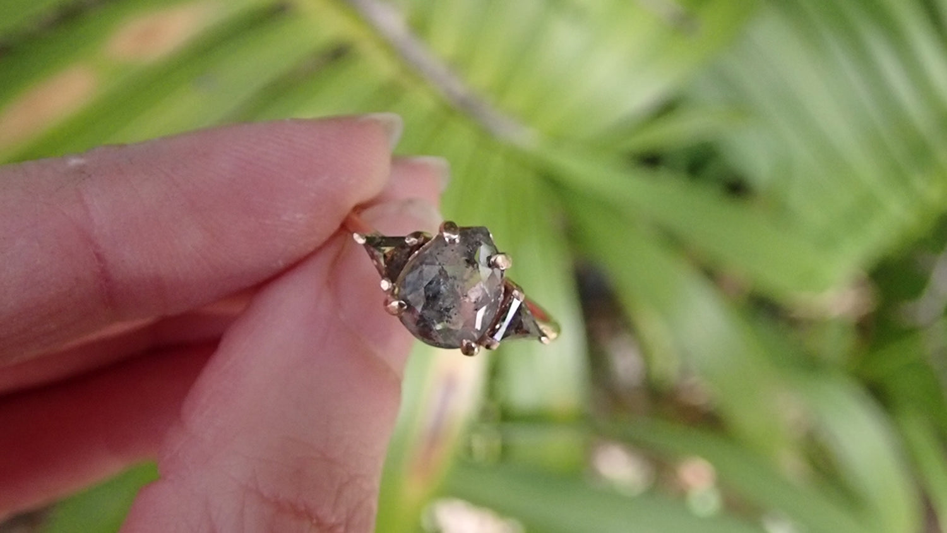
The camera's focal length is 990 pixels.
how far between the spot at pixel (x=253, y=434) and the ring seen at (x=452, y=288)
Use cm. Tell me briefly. Approximately 1.8 cm.
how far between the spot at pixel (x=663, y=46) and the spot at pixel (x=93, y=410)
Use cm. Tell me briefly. Approximately 7.1 cm.
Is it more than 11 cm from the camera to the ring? No.
